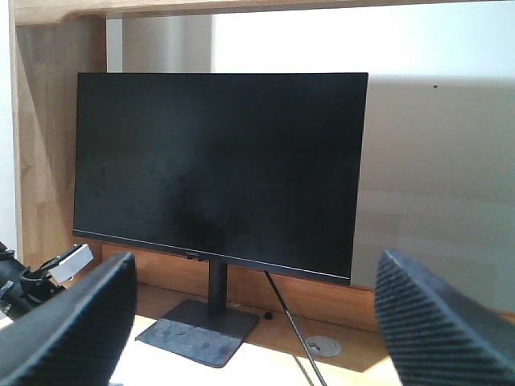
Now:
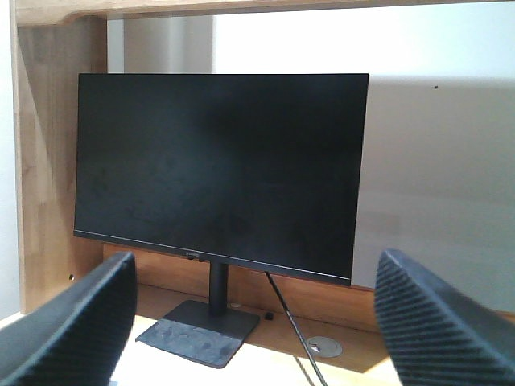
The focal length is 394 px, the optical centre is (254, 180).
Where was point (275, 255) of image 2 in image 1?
[275, 254]
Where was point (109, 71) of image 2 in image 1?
[107, 70]
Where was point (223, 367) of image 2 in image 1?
[222, 366]
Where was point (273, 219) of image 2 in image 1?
[272, 219]
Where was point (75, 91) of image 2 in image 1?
[74, 90]
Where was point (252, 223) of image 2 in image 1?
[251, 223]
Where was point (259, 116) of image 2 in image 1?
[258, 115]
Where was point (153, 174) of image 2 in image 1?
[152, 174]
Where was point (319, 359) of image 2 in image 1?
[319, 359]
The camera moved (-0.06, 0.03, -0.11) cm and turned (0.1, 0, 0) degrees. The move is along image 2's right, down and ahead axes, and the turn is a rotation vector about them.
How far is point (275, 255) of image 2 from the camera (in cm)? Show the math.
In image 1: (275, 254)
Lens distortion: small
Corrected for the turn = (275, 254) rotated by (-0.1, 0, 0) degrees = (275, 255)
Disparity in x = 275 - 275 = 0 px, too small to triangulate
Estimated depth ≈ 64.4 cm
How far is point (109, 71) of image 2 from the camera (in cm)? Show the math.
In image 1: (107, 70)
Lens distortion: small
Corrected for the turn = (107, 70) rotated by (-0.1, 0, 0) degrees = (107, 71)
Disparity in x = 107 - 109 = -2 px, too small to triangulate
Estimated depth ≈ 88.2 cm
